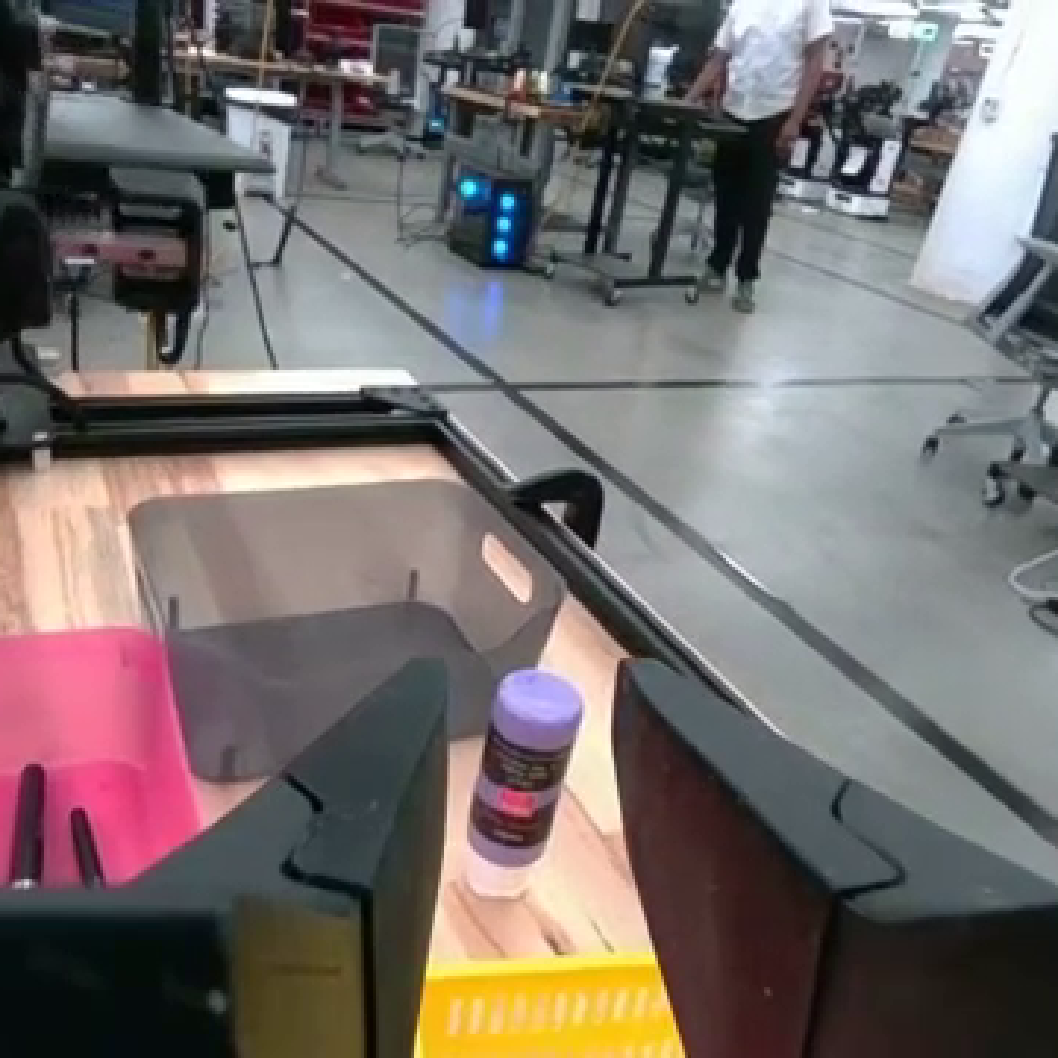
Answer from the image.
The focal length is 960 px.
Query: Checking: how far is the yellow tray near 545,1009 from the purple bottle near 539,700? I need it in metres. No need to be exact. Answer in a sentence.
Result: They're about 0.10 m apart.
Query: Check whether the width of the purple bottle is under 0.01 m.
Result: no
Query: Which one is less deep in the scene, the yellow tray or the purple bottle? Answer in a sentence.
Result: Pretty sure it's the yellow tray.
